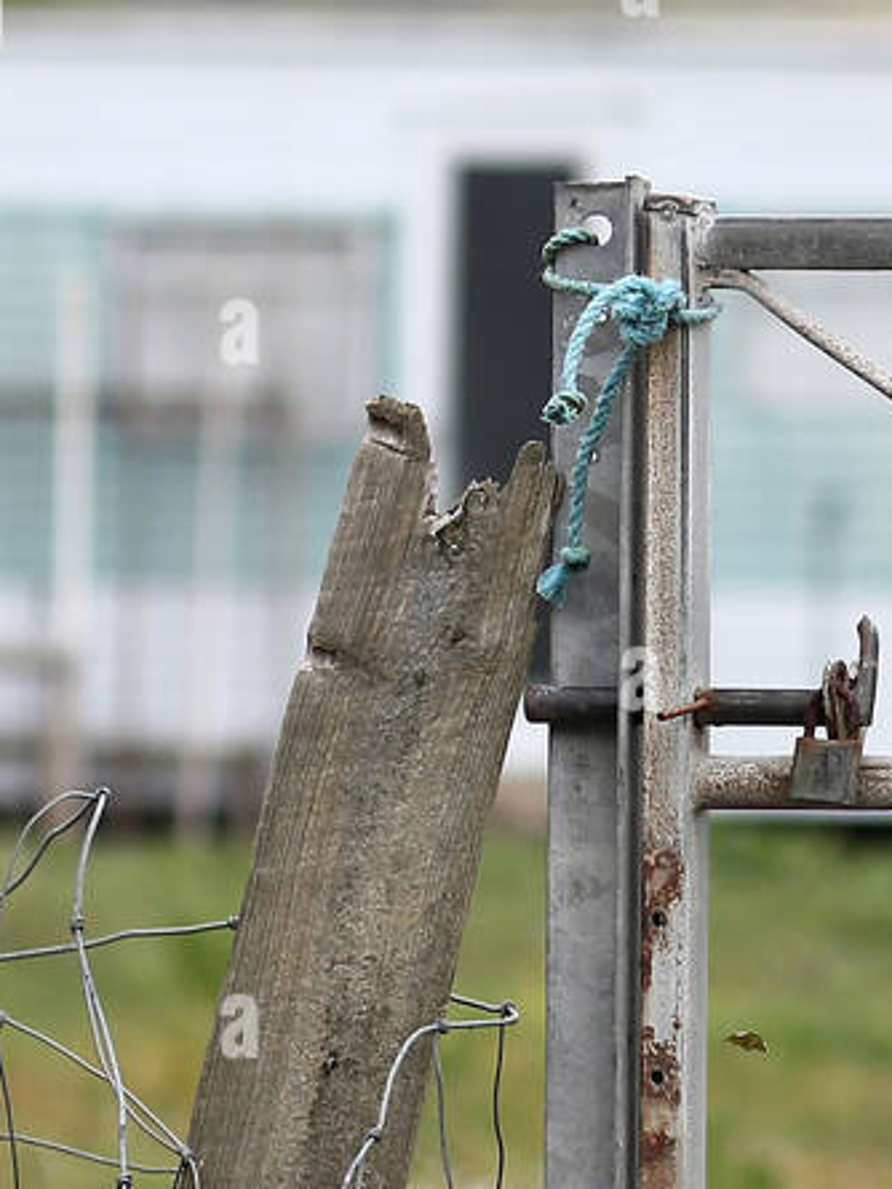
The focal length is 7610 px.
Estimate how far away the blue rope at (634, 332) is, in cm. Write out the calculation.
Edge pixels: (567, 229), (560, 603)
Real size ~ 32.0 cm
Size in the image = sqrt((567 - 560)**2 + (603 - 229)**2) = 374 px
Distance from the camera = focal length * real size / size in the image = 7610 * 32.0 / 374 = 651.1 cm
